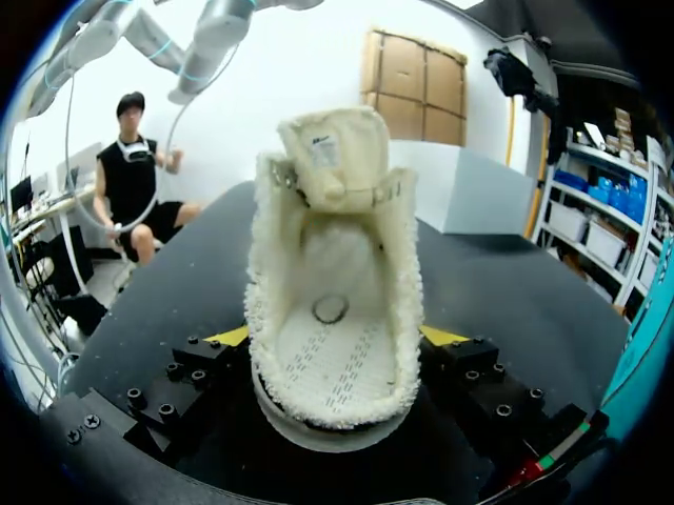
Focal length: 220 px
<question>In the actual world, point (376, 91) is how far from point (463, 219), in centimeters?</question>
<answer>around 125.0cm</answer>
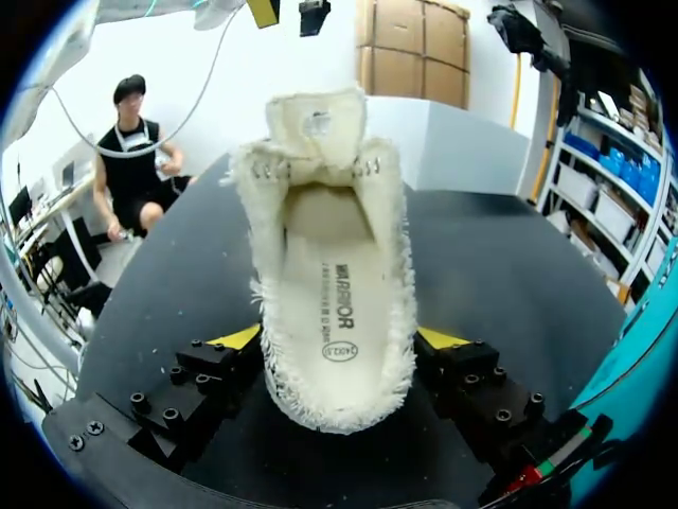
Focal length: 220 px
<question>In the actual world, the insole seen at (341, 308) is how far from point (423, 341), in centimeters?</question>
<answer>around 5.1cm</answer>
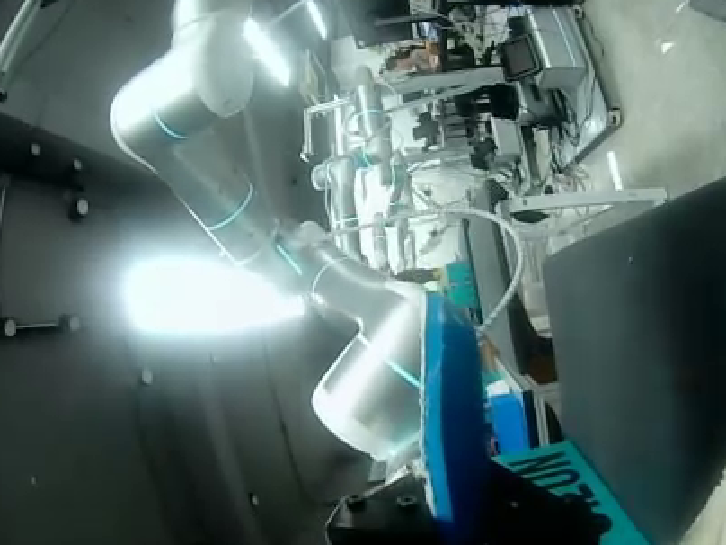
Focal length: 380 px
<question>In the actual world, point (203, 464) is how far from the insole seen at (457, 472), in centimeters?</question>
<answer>around 295.8cm</answer>
